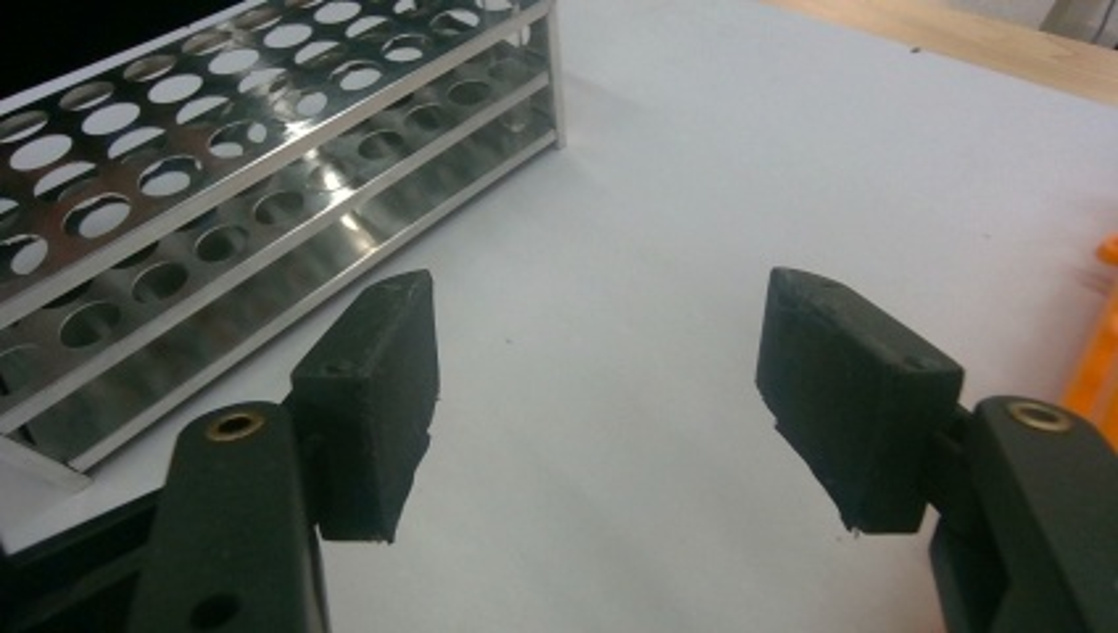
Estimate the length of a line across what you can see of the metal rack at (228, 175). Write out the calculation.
True size ≈ 11.5 cm
Edge pixels: (153, 54), (326, 297)
Size in pixels = sqrt((326 - 153)^2 + (297 - 54)^2) = 298 px
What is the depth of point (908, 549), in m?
0.164
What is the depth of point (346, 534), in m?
0.076
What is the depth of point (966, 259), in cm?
22.6
